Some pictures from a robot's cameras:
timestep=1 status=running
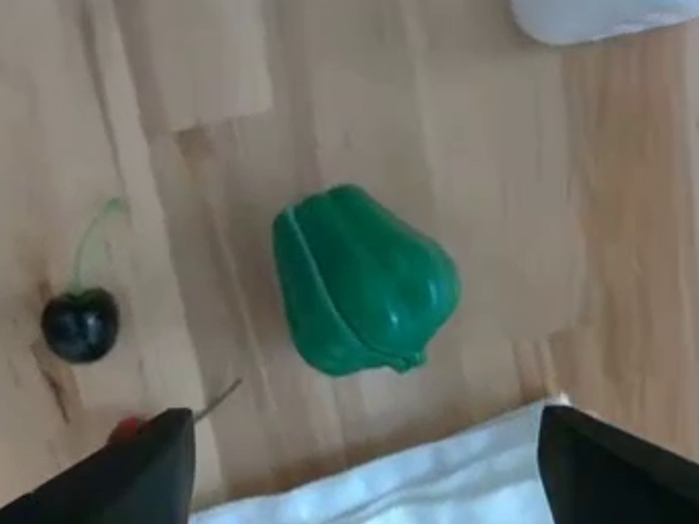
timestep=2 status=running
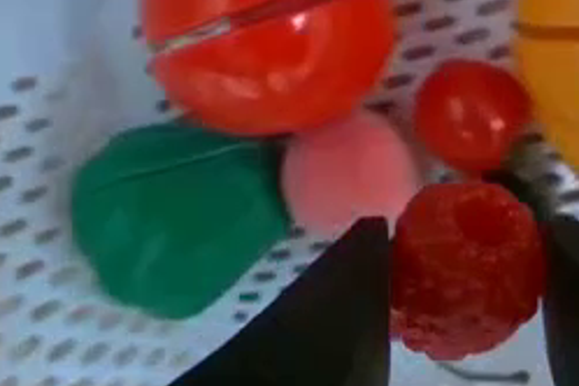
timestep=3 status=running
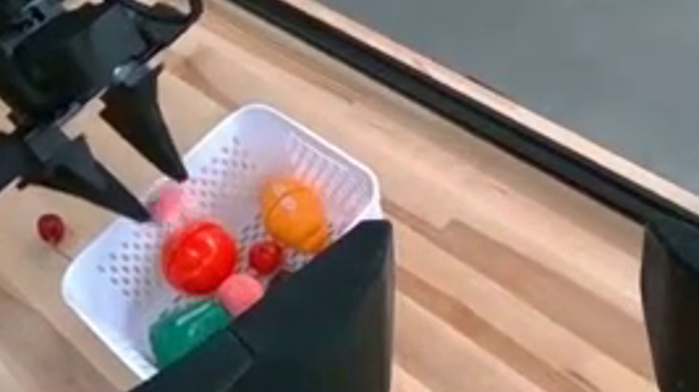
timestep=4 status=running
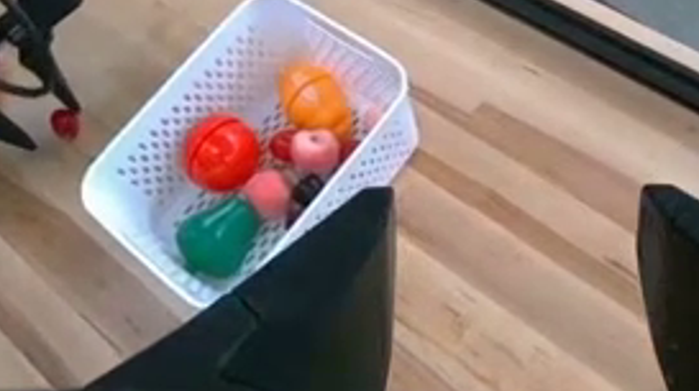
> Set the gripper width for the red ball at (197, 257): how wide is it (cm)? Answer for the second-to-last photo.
Best guess: 5.6 cm.
